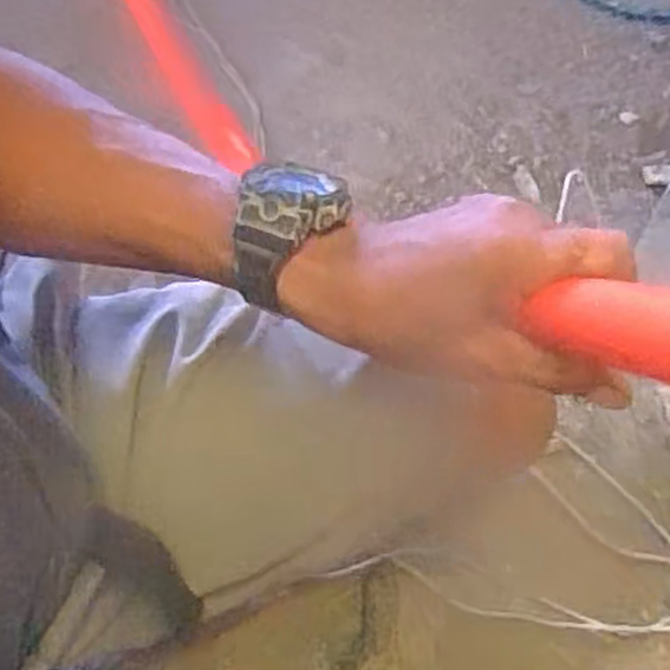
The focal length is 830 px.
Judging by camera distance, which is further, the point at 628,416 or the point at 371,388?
the point at 628,416

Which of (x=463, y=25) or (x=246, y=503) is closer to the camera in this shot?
(x=246, y=503)

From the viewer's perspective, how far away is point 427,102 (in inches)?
47.99

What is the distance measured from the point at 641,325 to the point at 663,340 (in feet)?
0.04

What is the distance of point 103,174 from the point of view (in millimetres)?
385

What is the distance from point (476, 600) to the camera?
79.4 centimetres

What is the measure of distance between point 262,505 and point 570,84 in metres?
0.91

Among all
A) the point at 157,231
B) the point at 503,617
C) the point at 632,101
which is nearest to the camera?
the point at 157,231

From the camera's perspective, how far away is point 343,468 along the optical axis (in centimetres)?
56.2

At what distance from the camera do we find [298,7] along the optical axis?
1.32 meters

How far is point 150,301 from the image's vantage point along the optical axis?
57.0cm

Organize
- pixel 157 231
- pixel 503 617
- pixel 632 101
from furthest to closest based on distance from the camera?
pixel 632 101
pixel 503 617
pixel 157 231

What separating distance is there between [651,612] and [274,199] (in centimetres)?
61.3

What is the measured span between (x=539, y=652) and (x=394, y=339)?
1.719ft

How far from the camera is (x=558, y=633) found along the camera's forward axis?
2.554ft

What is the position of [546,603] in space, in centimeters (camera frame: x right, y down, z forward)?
(19.3, 24.5, 78.1)

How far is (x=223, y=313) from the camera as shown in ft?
1.82

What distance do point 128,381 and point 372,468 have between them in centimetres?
17.3

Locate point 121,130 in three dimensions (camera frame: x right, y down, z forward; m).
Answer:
(-0.105, -0.100, 0.397)

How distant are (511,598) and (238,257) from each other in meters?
0.54

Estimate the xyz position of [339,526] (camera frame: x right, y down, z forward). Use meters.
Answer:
(0.003, 0.129, 0.571)

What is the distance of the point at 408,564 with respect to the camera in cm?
78.1

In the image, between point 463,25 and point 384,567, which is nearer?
point 384,567
